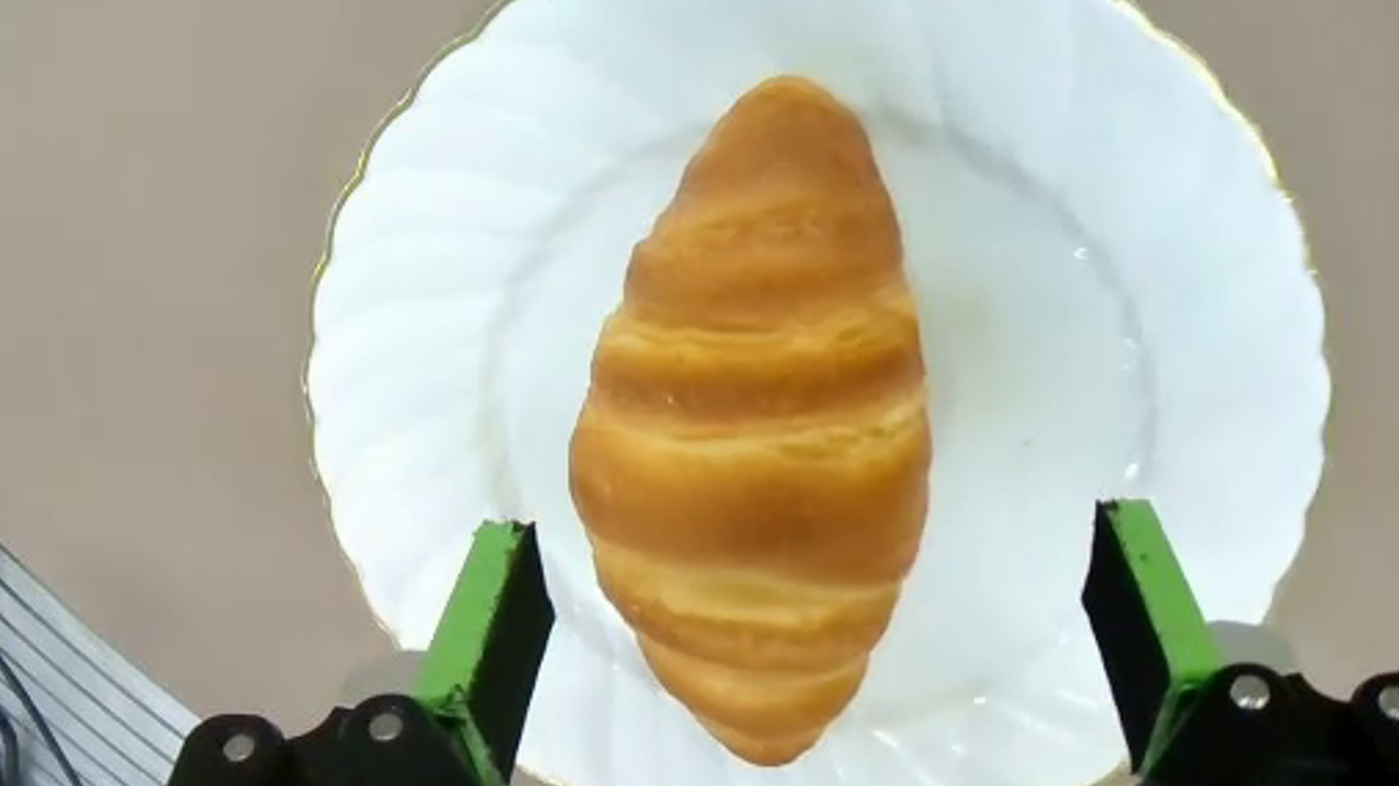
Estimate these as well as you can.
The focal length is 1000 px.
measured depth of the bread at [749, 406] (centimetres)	16.7
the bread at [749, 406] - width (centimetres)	6.4
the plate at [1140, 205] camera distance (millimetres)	185
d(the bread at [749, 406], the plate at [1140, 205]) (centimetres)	8.6
